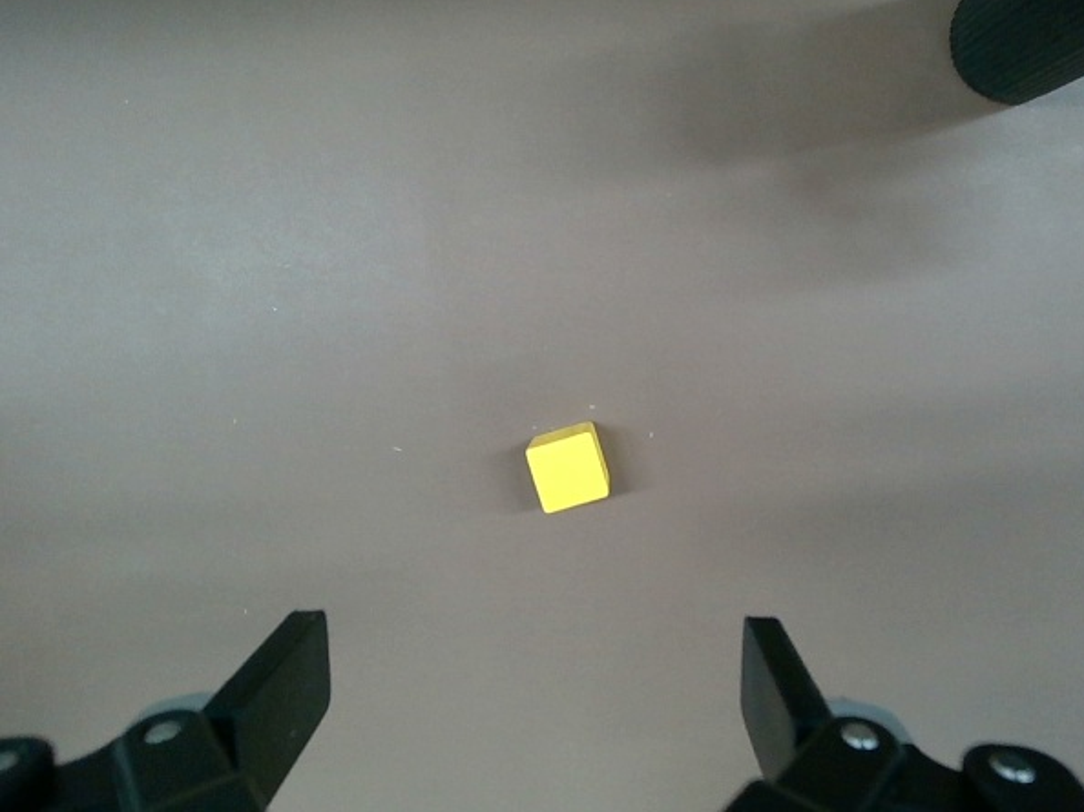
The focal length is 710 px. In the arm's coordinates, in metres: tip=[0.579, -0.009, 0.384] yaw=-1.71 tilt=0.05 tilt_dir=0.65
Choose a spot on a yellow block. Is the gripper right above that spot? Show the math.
Yellow block: pixel (566, 457)
Where the gripper would land: (588, 415)
Gap right in the image ~ -0.015 m
Gap up in the image ~ -0.022 m
Image right, in the arm's axes = (cos(yaw), sin(yaw)) = (cos(-1.71), sin(-1.71)) = (-0.139, -0.990)
Image up, in the arm's axes = (-sin(yaw), cos(yaw)) = (0.990, -0.139)
Move = gap right * image right + gap up * image up = -0.015 * (-0.139, -0.990) + (-0.022) * (0.990, -0.139) = (-0.020, 0.018) m
New position = tip + move = (0.579, -0.009) + (-0.020, 0.018) = (0.559, 0.009) m
Length of the move = sqrt((-0.020)**2 + 0.018**2) = 0.027 m
Lined up (within 0.02 m)? 0.027 >= 0.02, so no
